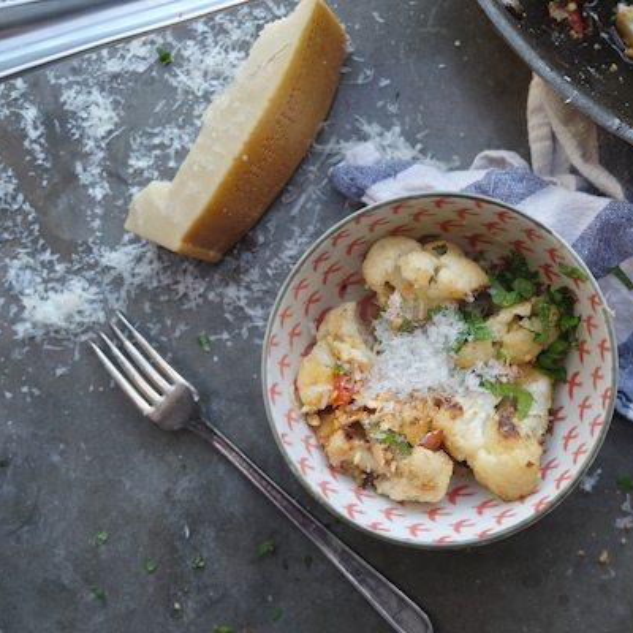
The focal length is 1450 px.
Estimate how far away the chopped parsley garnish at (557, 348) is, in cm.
61.7
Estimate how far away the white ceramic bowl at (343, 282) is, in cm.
60.5
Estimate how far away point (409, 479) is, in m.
0.592
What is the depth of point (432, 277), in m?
0.608
